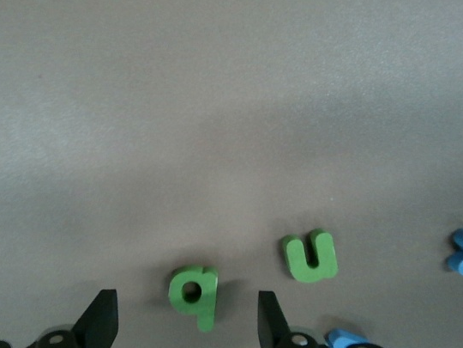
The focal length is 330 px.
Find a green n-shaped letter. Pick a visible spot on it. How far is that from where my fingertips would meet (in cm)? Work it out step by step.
Where the fingertips would meet: at (186, 317), depth ≈ 16.4 cm
Green n-shaped letter: at (320, 266), depth ≈ 16.1 cm
Ahead = object depth - fingertip depth = 16.1 - 16.4 = -0.3 cm
Right of the fingertips ≈ 6.5 cm
Down from the fingertips ≈ -2.5 cm
Distance = √(ahead² + right² + down²) = √((-0.3)² + 6.5² + (-2.5)²) = 7.0 cm
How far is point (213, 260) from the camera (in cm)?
17.0
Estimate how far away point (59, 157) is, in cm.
16.1
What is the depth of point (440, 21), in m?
0.150
